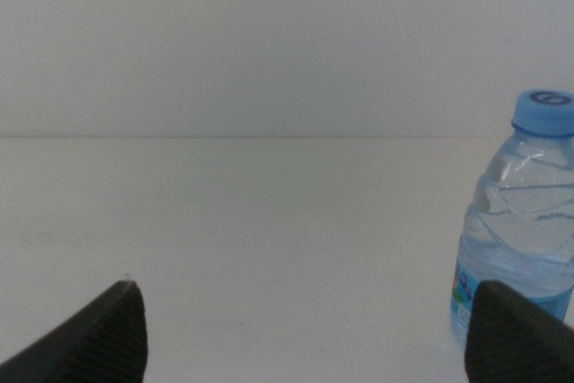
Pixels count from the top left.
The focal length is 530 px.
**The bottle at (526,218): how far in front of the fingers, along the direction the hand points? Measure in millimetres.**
143 millimetres

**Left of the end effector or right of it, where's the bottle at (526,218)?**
Right

